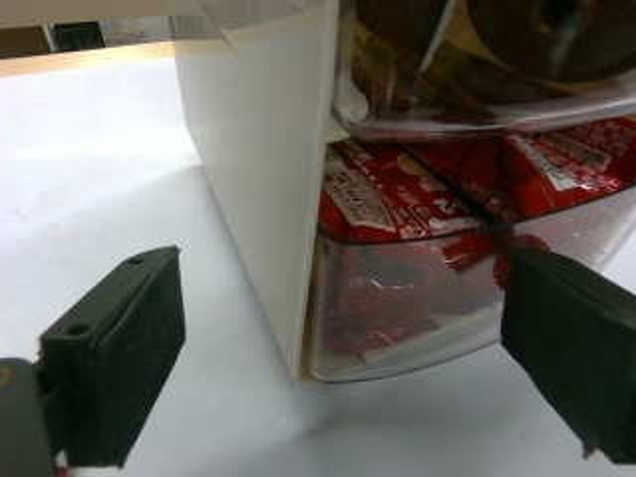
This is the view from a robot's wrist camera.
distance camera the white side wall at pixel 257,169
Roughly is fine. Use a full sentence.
From the viewpoint of this photo, the white side wall at pixel 257,169 is 4 inches away.
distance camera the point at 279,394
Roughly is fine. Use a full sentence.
From the viewpoint of this photo, the point at 279,394 is 6 inches away.
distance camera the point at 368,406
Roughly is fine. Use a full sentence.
From the viewpoint of this photo, the point at 368,406 is 6 inches away.
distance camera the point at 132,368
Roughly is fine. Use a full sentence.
From the viewpoint of this photo, the point at 132,368 is 3 inches away.
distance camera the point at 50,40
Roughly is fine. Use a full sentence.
From the viewpoint of this photo, the point at 50,40 is 71 inches away.
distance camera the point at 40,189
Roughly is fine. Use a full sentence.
From the viewpoint of this photo, the point at 40,189 is 8 inches away.
